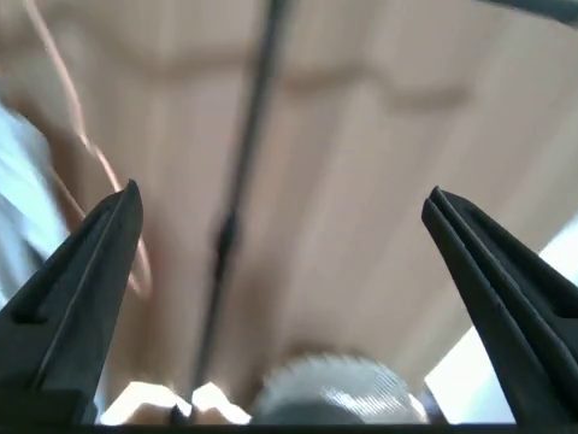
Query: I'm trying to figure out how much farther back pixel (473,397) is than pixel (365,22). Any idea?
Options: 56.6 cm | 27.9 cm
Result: 56.6 cm
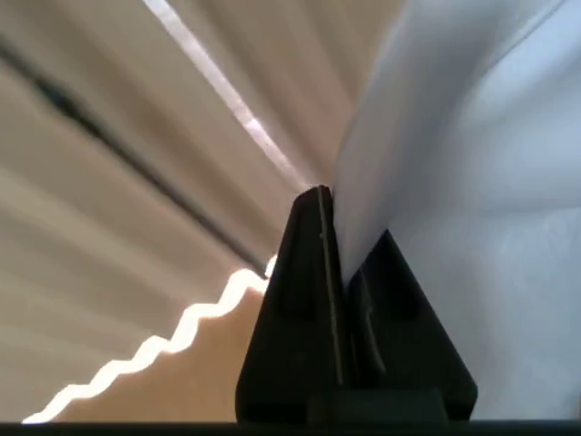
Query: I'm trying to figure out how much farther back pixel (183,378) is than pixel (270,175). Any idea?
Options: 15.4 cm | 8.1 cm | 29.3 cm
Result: 29.3 cm
